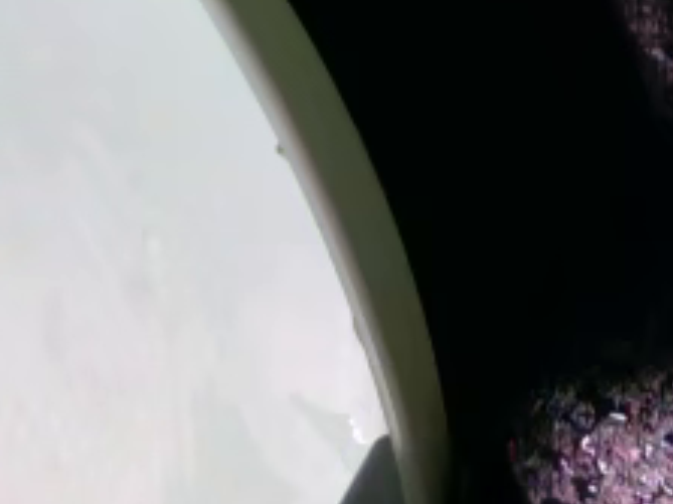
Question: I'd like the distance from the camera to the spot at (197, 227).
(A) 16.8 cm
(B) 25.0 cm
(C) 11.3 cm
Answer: C

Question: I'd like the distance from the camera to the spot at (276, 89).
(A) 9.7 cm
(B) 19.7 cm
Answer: A

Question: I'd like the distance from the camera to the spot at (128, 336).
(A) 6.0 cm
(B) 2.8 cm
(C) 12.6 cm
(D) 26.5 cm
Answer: C

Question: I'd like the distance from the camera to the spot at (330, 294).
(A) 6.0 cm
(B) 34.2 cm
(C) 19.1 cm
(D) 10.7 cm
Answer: D

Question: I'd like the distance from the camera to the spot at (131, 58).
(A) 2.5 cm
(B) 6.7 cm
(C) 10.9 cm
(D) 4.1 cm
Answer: C

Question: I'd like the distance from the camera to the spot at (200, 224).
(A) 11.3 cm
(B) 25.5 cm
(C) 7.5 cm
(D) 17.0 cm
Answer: A

